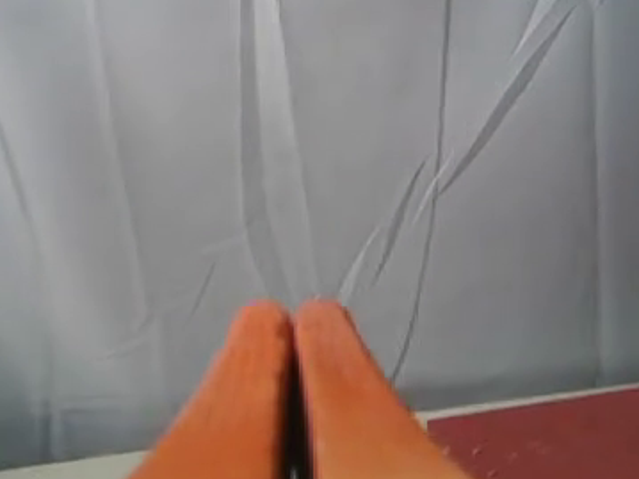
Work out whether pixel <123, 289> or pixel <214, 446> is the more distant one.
pixel <123, 289>
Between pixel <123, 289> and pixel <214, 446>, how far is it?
approximately 68.9 centimeters
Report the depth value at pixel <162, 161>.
approximately 72.2 centimeters
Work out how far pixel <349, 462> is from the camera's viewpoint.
approximately 8.0 centimeters
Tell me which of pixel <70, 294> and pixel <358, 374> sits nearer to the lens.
pixel <358, 374>
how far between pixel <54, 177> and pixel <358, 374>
approximately 65.7 centimeters
